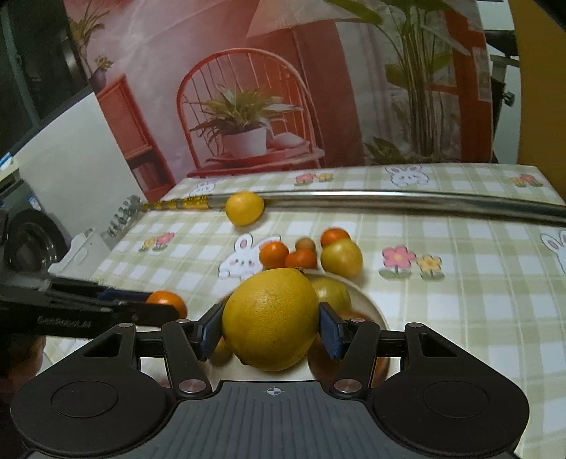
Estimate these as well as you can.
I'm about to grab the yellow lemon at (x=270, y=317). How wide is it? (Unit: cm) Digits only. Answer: 4.9
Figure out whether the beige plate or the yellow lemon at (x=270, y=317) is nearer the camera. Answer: yellow lemon
